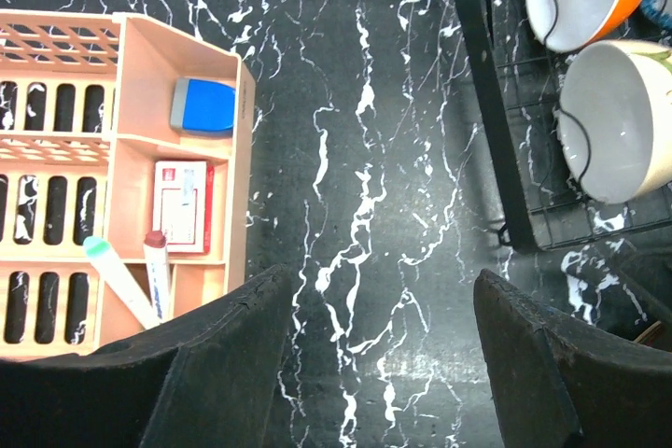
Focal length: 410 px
| the dish rack at column 91, row 65 distance (gripper tips) | 337 mm |
